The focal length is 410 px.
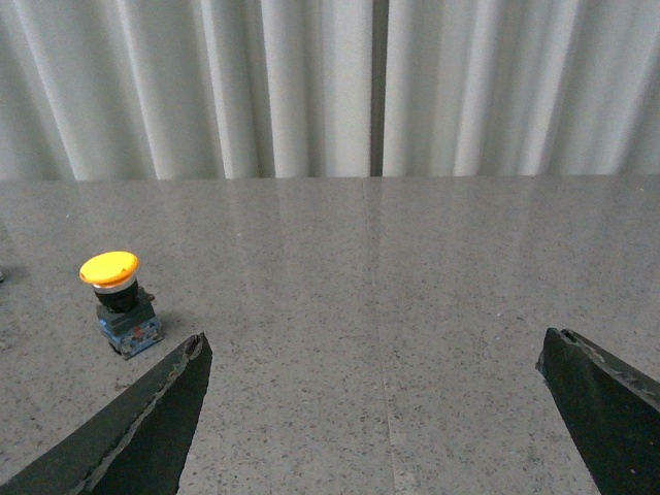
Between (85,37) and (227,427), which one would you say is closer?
(227,427)

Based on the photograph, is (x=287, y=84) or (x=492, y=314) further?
(x=287, y=84)

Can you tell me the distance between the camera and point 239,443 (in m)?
0.251

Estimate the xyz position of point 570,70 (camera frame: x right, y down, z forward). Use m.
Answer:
(0.361, -0.273, 0.610)

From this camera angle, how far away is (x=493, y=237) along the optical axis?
0.477 meters

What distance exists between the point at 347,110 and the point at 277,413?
1.590 feet

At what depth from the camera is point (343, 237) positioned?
48.0 centimetres

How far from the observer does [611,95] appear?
0.621m

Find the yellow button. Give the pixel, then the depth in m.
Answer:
[119, 300], 0.290 m

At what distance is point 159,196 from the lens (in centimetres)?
59.0

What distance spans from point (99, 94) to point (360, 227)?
462 millimetres

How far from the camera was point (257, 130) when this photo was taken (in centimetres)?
66.2

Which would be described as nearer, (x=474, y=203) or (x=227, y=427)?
(x=227, y=427)

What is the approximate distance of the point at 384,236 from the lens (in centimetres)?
48.1

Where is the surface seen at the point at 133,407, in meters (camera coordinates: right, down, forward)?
(-0.035, 0.028, 0.072)

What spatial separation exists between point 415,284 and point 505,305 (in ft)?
0.273

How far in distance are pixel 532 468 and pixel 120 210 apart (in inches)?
21.27

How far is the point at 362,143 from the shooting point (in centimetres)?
64.9
